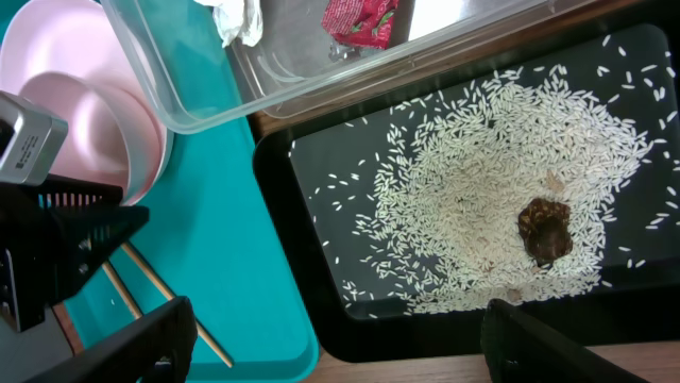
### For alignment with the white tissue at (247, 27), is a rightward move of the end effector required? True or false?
False

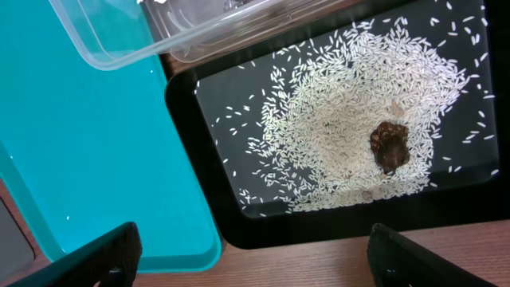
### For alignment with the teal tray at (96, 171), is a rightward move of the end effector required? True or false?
False

